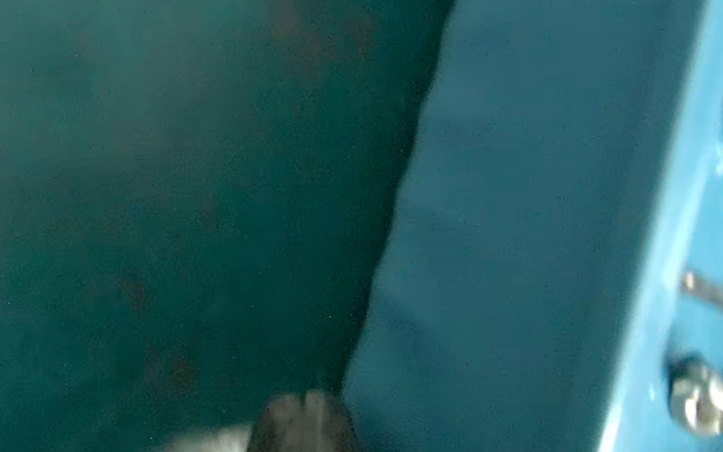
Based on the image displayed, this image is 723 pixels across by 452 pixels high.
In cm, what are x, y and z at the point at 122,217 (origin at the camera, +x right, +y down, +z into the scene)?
(-4.0, -0.2, 9.8)

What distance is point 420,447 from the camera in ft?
0.300

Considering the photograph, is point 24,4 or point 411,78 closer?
point 24,4

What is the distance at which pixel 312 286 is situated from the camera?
11.8cm

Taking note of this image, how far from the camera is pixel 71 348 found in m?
0.099

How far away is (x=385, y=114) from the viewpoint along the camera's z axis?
0.117 meters

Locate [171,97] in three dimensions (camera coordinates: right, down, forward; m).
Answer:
(-0.032, -0.021, 0.097)

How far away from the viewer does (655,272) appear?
0.070 meters

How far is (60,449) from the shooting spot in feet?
0.336

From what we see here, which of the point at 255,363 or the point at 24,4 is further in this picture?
the point at 255,363

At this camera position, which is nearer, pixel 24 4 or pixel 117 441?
pixel 24 4

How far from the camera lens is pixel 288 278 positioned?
0.115m

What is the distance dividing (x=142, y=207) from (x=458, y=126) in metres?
0.054

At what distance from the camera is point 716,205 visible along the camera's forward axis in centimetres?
15.9

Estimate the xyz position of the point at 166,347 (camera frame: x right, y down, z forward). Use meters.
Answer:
(-0.034, 0.019, 0.107)

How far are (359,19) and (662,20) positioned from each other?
5.5 centimetres

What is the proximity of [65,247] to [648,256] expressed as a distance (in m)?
0.083

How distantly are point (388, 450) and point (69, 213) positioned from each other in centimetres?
6.0

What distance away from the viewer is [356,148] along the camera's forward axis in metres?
0.116

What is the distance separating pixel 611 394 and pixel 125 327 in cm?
7.3

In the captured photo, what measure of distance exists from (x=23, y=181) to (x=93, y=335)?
0.027m
